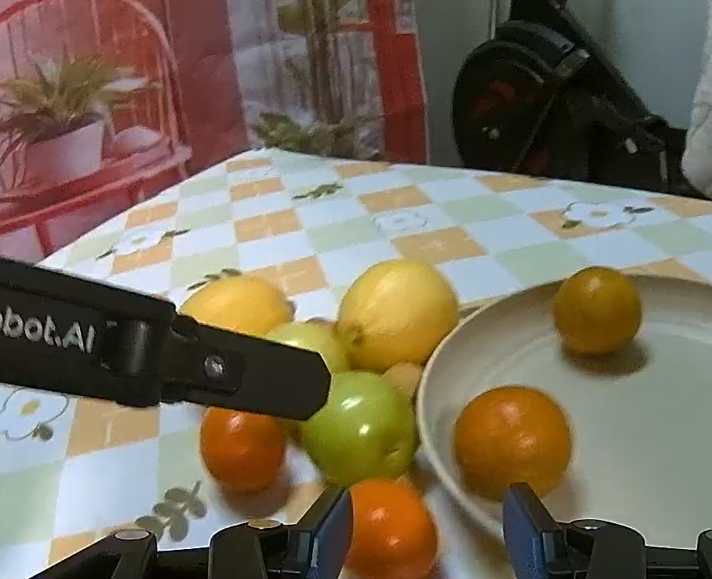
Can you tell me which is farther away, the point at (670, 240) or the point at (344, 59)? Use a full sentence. Between the point at (670, 240) and the point at (344, 59), the more distant from the lens is the point at (344, 59).
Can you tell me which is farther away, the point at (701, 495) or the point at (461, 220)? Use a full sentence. Between the point at (701, 495) and the point at (461, 220), the more distant from the lens is the point at (461, 220).
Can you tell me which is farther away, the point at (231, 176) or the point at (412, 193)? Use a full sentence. Between the point at (231, 176) and the point at (412, 193), the more distant from the lens is the point at (231, 176).
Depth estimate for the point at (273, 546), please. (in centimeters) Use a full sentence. Judging by eye, the point at (273, 546) is 9.3 centimetres from the camera.
